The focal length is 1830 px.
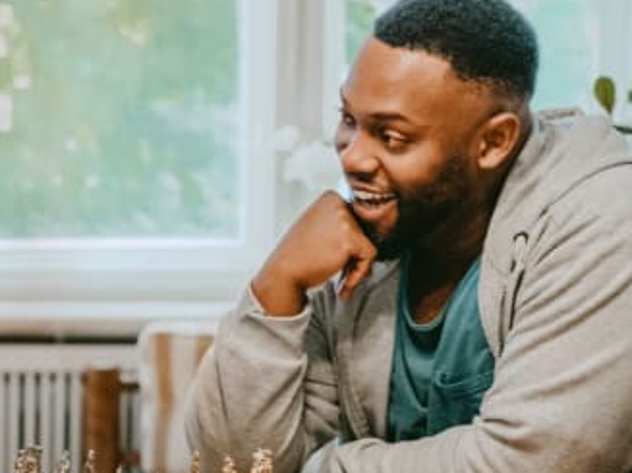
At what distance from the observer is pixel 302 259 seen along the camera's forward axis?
2071 mm

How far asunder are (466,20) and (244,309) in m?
0.41

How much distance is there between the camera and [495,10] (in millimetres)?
2002

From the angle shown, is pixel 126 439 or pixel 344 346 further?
pixel 126 439

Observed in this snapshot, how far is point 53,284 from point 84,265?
89mm

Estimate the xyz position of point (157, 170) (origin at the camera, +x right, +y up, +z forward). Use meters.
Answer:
(-0.36, 0.15, 4.19)

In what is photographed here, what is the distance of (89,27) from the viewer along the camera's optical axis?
4.09m

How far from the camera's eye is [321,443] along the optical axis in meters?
2.16

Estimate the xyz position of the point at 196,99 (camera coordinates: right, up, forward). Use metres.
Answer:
(-0.27, 0.31, 4.18)

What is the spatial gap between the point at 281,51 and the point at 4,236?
75cm

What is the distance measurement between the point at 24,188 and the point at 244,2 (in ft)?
2.13

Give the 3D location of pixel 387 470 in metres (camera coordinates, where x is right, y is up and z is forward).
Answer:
(0.07, -0.24, 1.90)

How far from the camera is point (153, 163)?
4181 millimetres

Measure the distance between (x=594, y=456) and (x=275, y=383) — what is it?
0.38 metres

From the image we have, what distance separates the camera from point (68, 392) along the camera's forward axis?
12.9 ft

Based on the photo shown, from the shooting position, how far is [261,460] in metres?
1.66

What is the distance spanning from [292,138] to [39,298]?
68 centimetres

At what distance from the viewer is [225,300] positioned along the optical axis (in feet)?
13.5

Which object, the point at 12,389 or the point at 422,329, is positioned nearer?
the point at 422,329

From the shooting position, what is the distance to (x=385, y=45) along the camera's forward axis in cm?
198

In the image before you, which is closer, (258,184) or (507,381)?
(507,381)
